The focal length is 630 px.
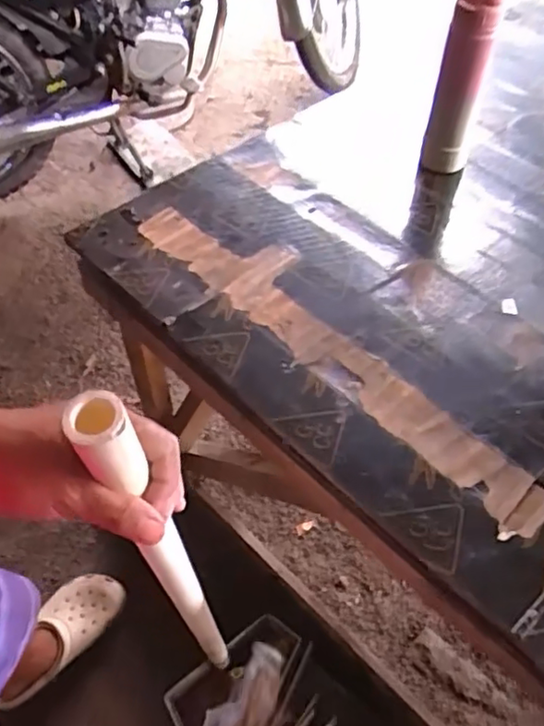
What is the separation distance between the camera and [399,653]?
128.5 cm

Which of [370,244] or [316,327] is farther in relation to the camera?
[370,244]

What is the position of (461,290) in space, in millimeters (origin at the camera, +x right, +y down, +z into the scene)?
(263, -100, 876)

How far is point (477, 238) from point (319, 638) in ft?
2.438

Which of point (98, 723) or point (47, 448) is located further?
point (98, 723)

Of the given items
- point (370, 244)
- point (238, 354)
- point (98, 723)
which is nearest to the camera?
point (238, 354)

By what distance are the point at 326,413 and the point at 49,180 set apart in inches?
80.63

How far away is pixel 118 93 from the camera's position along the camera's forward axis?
198.7 centimetres

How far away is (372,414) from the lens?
0.747m

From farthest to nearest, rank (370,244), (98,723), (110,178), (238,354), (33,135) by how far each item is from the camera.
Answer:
(110,178)
(33,135)
(98,723)
(370,244)
(238,354)

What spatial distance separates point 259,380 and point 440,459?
23.4 cm

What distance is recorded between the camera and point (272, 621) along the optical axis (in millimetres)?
1147

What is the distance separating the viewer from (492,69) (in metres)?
1.295

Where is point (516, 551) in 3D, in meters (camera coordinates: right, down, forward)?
(0.249, 0.193, 0.630)

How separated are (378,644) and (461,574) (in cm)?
78.8

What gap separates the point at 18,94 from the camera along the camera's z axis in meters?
1.862

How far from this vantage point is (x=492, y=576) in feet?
2.002

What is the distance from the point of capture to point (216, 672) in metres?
1.189

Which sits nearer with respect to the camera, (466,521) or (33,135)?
(466,521)

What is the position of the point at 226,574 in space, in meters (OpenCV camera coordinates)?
(-0.086, 0.401, 1.174)

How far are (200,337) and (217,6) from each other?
187.7 cm

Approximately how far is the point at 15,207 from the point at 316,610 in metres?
1.812

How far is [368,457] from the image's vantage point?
27.50 inches
